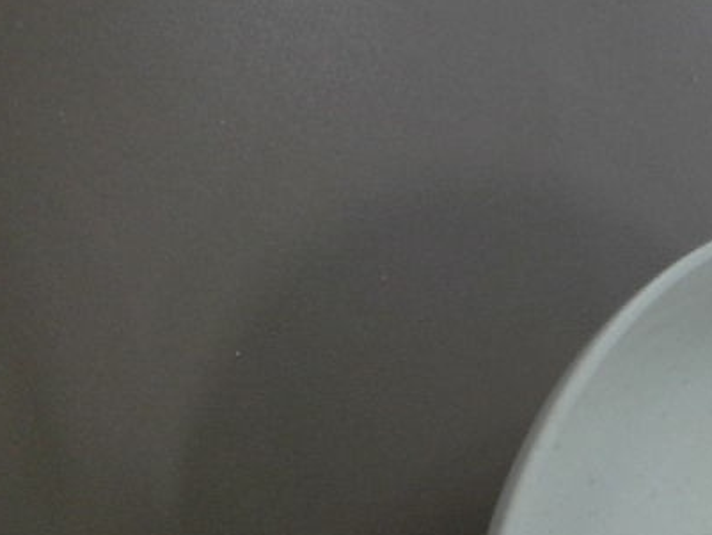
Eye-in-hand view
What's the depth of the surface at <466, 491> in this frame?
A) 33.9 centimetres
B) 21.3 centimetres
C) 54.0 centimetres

B

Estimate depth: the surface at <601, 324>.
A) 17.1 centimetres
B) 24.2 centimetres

B

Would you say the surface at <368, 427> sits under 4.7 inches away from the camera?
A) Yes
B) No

B

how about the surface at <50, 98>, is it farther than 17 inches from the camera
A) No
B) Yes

A

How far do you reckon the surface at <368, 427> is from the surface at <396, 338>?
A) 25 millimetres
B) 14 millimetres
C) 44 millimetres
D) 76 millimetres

A

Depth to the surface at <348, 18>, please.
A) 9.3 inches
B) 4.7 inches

A

